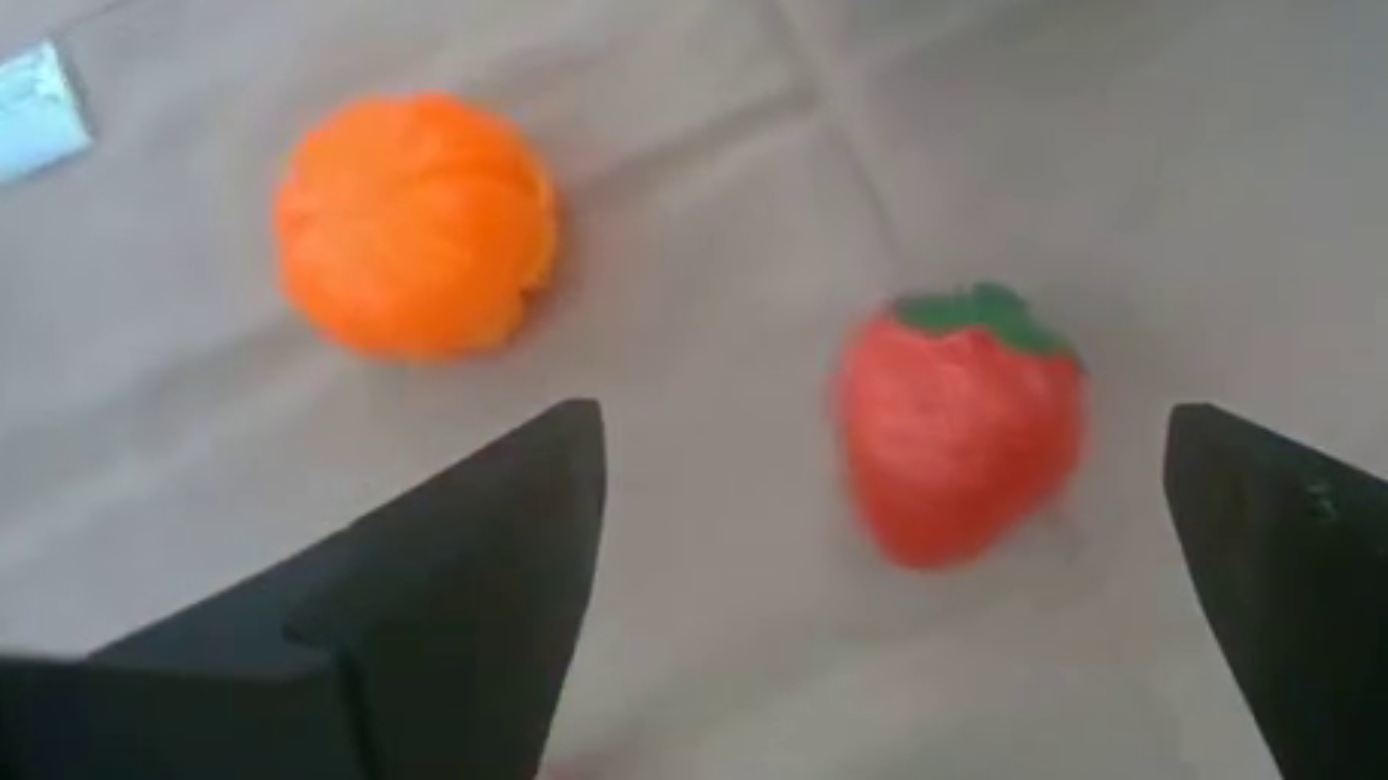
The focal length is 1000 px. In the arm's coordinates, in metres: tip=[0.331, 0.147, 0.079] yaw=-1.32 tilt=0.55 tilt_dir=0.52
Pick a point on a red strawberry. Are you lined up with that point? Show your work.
Red strawberry: at (961, 423)
Spot straight below the gripper: (932, 457)
Gap right in the image ≈ 0.004 m
Gap up in the image ≈ 0.005 m
Image right, in the arm's axes = (cos(yaw), sin(yaw)) = (cos(-1.32), sin(-1.32)) = (0.248, -0.969)
Image up, in the arm's axes = (-sin(yaw), cos(yaw)) = (0.969, 0.248)
Move = gap right × image right + gap up × image up = 0.004 × (0.248, -0.969) + 0.005 × (0.969, 0.248) = (0.006, -0.003) m
Goal = tip + move = (0.331, 0.147) + (0.006, -0.003) = (0.337, 0.144) m
Distance to move = √(0.006² + (-0.003)²) = 0.007 m
Lined up (within 0.02 m)? 0.007 < 0.02, so yes
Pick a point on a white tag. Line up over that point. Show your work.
White tag: at (19, 110)
Spot straight below the gripper: (932, 457)
Gap right in the image ≈ -0.212 m
Gap up in the image ≈ 0.079 m
Image right, in the arm's axes = (cos(yaw), sin(yaw)) = (cos(-1.32), sin(-1.32)) = (0.248, -0.969)
Image up, in the arm's axes = (-sin(yaw), cos(yaw)) = (0.969, 0.248)
Move = gap right × image right + gap up × image up = -0.212 × (0.248, -0.969) + 0.079 × (0.969, 0.248) = (0.024, 0.225) m
Goal = tip + move = (0.331, 0.147) + (0.024, 0.225) = (0.355, 0.372) m
Distance to move = √(0.024² + 0.225²) = 0.226 m
Lined up before the move (within 0.02 m)? 0.226 ≥ 0.02, so no
